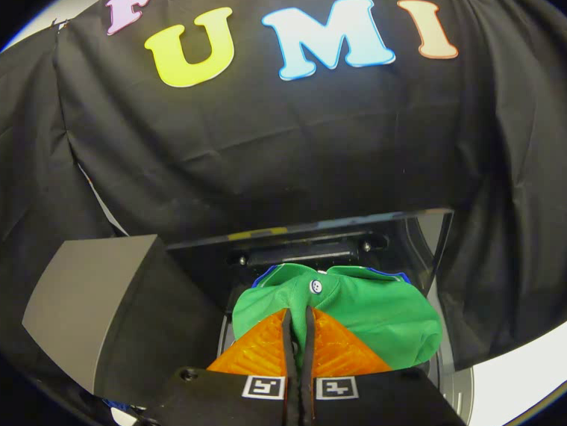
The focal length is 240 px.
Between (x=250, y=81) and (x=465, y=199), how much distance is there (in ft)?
3.375

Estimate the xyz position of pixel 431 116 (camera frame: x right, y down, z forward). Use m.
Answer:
(0.508, -0.393, 0.675)

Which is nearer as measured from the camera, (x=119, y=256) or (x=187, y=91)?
(x=119, y=256)

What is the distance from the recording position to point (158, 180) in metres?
0.875

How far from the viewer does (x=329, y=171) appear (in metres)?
0.819

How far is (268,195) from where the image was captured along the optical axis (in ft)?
2.935

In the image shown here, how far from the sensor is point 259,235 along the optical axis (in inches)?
11.63

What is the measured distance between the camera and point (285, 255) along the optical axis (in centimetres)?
29.0

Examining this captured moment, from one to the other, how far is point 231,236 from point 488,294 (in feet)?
3.321

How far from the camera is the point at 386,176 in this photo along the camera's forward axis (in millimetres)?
815

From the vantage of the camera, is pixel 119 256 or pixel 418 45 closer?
pixel 119 256

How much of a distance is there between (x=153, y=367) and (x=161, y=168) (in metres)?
0.806

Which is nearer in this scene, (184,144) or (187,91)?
(187,91)

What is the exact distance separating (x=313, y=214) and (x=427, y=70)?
74.8 cm

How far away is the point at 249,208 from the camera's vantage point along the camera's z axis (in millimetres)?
933

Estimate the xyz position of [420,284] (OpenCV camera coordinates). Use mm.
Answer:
(218, 133, 333)

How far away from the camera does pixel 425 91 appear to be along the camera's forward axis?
62.2 centimetres
